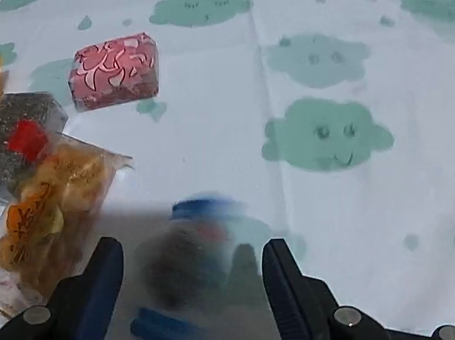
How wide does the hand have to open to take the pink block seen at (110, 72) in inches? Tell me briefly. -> 2.0 inches wide.
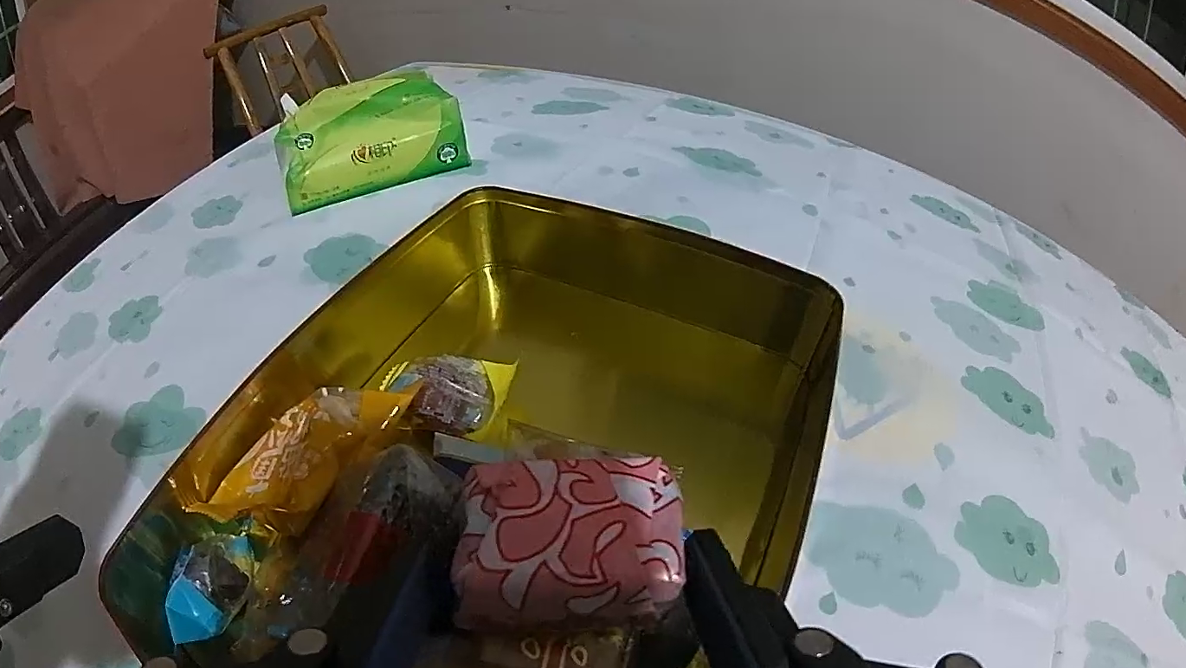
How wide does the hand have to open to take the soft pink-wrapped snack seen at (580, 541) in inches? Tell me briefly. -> 1.8 inches wide.
